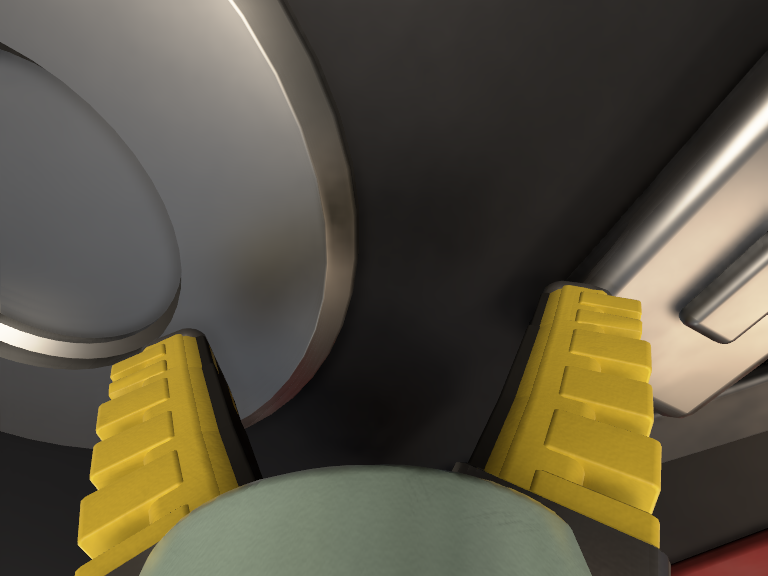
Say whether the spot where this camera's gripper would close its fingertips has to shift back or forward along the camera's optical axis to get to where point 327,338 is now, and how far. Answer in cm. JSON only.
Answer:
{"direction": "forward", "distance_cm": 3.1}

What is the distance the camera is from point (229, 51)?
97mm

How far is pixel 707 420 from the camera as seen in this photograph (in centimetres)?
16.9

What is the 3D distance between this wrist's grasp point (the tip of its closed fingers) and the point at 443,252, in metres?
0.048

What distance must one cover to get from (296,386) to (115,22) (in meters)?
0.133

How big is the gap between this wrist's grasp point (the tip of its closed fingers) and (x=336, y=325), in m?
0.033

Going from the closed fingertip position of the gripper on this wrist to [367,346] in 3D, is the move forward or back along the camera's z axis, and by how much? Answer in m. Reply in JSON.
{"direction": "forward", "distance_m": 0.046}

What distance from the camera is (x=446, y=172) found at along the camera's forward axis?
0.126m

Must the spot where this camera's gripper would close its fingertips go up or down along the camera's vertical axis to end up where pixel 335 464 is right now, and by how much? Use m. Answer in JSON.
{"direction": "down", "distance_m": 0.077}

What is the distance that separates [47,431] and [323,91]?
0.644 ft

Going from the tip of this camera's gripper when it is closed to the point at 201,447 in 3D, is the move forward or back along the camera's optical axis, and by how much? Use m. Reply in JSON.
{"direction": "back", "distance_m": 0.045}

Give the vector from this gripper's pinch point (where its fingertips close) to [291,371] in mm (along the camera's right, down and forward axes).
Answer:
(-35, 14, 34)

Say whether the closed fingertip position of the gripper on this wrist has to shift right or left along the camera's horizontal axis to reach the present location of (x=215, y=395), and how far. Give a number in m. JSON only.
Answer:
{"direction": "left", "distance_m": 0.037}

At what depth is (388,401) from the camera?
0.585 feet

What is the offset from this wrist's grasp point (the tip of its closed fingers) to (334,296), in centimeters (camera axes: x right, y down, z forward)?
(-1.6, -1.7, 1.9)

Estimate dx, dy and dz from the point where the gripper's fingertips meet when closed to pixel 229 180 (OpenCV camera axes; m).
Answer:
(-0.045, -0.053, -0.003)

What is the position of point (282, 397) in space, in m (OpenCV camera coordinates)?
(-0.045, 0.048, 0.162)

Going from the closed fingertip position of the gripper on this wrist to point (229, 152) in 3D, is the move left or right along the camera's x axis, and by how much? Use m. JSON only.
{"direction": "left", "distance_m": 0.043}

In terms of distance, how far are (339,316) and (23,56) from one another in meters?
0.123

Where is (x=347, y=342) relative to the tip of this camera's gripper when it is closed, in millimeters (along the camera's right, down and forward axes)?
(-13, 4, 45)
